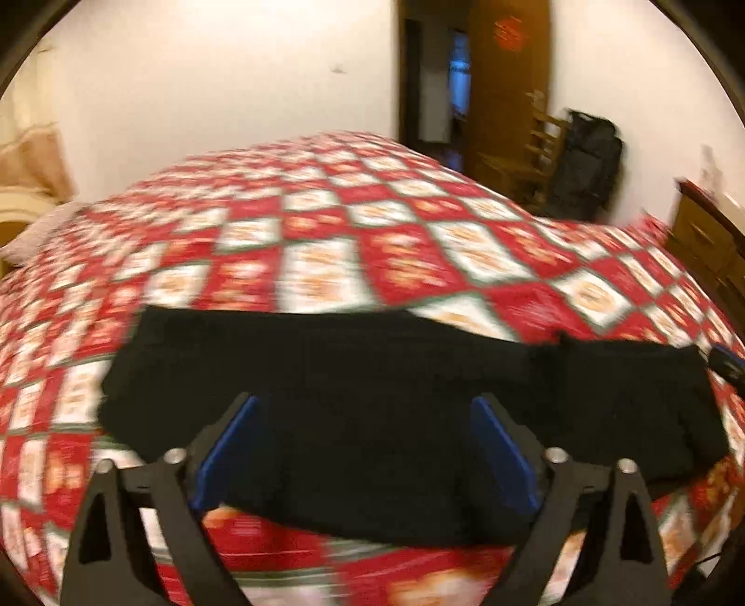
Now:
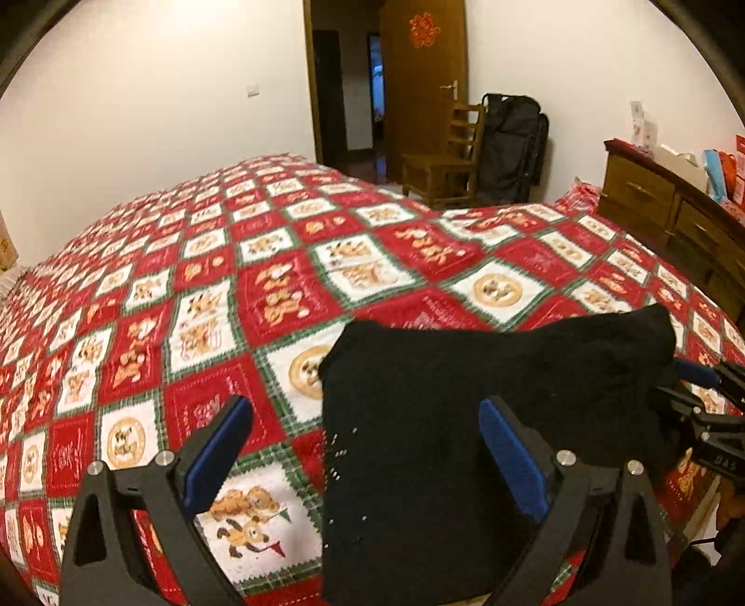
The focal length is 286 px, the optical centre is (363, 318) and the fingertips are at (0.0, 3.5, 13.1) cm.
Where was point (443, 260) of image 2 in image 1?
[549, 261]
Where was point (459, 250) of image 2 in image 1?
[559, 255]
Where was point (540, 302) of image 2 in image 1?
[625, 315]
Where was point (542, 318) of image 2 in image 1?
[627, 327]
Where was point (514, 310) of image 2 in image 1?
[605, 316]
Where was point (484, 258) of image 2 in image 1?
[581, 267]
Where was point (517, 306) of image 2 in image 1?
[608, 313]
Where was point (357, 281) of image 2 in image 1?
[477, 263]
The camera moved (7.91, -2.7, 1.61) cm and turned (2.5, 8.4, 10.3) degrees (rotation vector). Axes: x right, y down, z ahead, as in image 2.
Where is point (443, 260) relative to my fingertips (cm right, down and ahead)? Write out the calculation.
Same point in image 1: (549, 261)
Lens distortion: too large to triangulate
Depth by eye ≈ 31.4 cm
Right of the camera ≈ 9.1 cm
Down from the camera ≈ -6.6 cm
Offset = (right, down, depth) - fingertips = (9.1, -6.6, 31.4) - (0.0, 3.5, 13.1) = (9.1, -10.1, 18.3) cm
Between the fingers? no
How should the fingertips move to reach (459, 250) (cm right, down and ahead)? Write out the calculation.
Same point in image 1: (559, 255)
Lens distortion: too large to triangulate
Depth by eye ≈ 32.8 cm
Right of the camera ≈ 11.6 cm
Down from the camera ≈ -8.3 cm
Offset = (right, down, depth) - fingertips = (11.6, -8.3, 32.8) - (0.0, 3.5, 13.1) = (11.6, -11.8, 19.7) cm
Between the fingers? no
